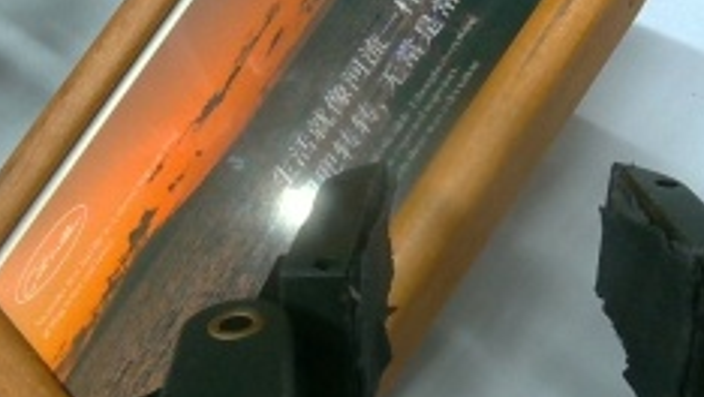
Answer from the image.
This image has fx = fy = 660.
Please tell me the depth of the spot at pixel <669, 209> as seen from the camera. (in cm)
7.9 centimetres
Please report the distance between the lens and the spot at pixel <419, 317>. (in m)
0.135 metres
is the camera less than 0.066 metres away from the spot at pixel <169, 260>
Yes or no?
no
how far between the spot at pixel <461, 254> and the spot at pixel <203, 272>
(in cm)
6.0 centimetres
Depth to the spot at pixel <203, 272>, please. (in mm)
153 millimetres
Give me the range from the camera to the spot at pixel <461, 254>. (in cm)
13.4 centimetres
